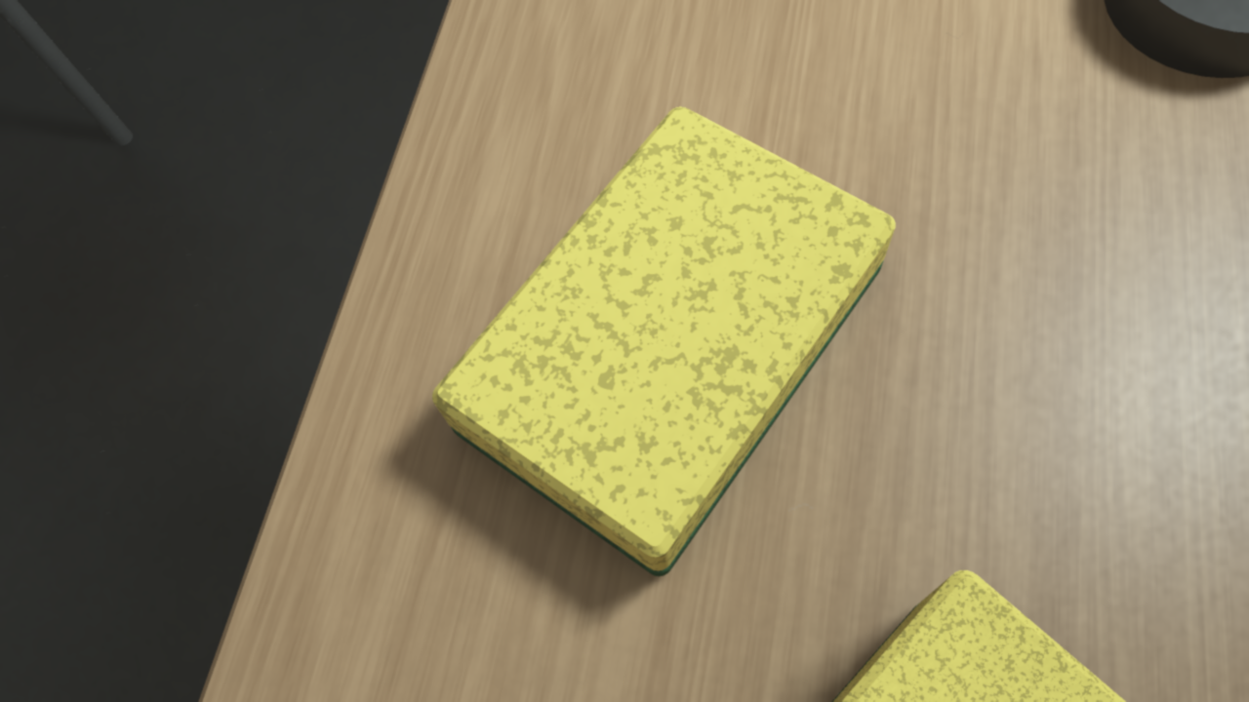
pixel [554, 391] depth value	0.24 m.
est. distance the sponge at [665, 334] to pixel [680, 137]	0.06 m.
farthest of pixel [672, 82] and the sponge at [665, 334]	Pixel [672, 82].
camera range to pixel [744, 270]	0.25 m.
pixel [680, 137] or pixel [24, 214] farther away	Pixel [24, 214].
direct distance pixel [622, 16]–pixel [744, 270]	0.12 m.
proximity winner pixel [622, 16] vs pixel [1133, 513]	Pixel [1133, 513].
